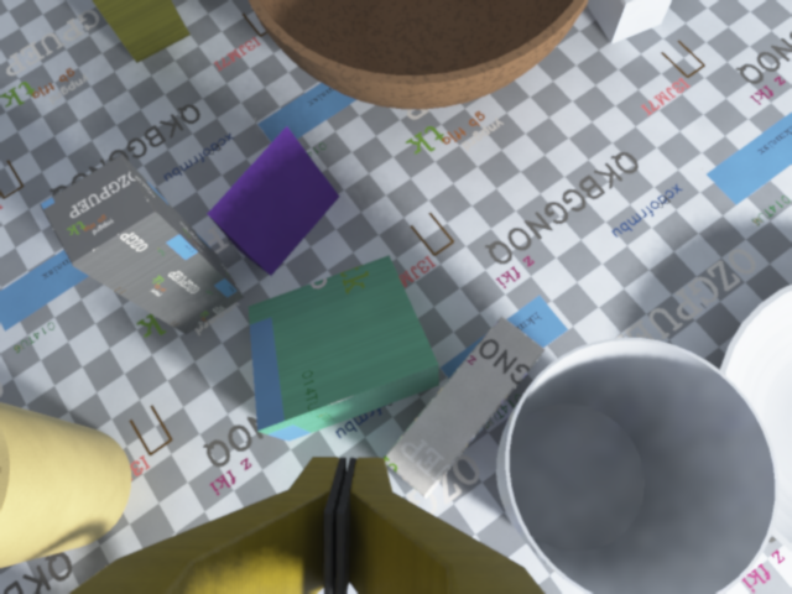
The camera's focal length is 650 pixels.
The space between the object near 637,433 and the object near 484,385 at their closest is 0.8 cm.
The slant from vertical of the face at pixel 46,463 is 3°.
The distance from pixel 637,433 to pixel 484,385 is 8.6 cm.
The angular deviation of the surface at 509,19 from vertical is 49°.
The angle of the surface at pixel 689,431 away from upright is 3°.
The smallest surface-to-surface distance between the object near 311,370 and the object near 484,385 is 0.6 cm.
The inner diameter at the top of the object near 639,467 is 8.7 cm.
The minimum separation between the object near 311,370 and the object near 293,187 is 1.3 cm.
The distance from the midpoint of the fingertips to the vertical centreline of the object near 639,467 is 8.6 cm.
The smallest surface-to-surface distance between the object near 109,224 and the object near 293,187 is 1.2 cm.
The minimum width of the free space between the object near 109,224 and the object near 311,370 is 0.6 cm.
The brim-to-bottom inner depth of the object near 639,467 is 12.1 cm.
